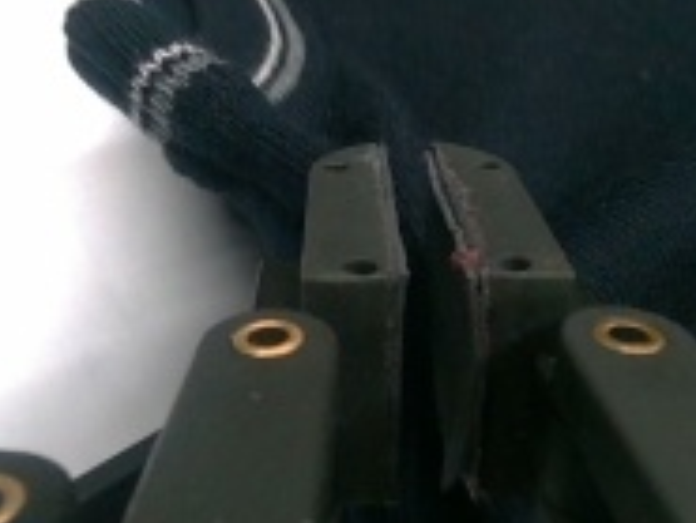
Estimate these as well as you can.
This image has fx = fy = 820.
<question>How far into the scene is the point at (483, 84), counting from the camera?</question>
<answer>Maybe 0.212 metres.</answer>
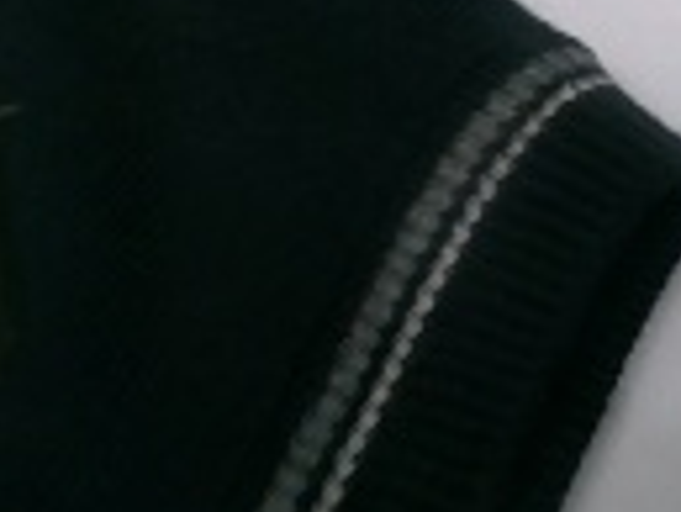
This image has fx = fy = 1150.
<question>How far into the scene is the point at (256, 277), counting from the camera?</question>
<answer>Maybe 0.134 metres.</answer>
